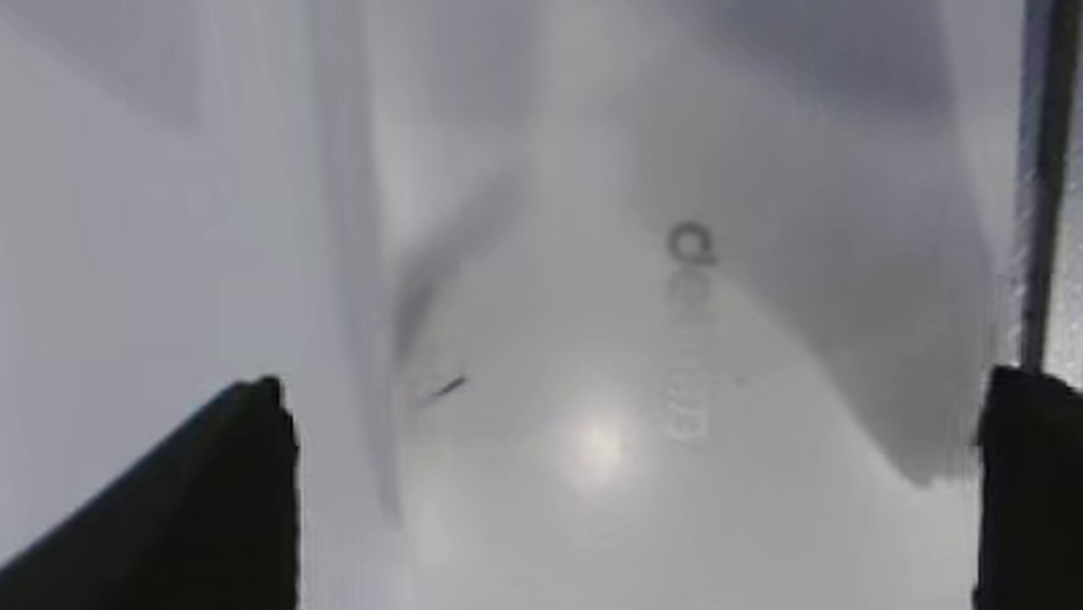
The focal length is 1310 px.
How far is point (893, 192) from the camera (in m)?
0.133
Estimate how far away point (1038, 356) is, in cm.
16.7
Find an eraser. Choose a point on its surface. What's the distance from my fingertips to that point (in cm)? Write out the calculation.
Where the fingertips would meet: pixel (630, 458), depth ≈ 12.1 cm
Eraser: pixel (691, 181), depth ≈ 13.4 cm
Ahead = object depth - fingertip depth = 13.4 - 12.1 = 1.3 cm
Right of the fingertips ≈ 0.6 cm
Down from the fingertips ≈ -2.6 cm
Total distance = √(ahead² + right² + down²) = √(1.3² + 0.6² + (-2.6)²) = 3.0 cm
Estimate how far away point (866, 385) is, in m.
0.138
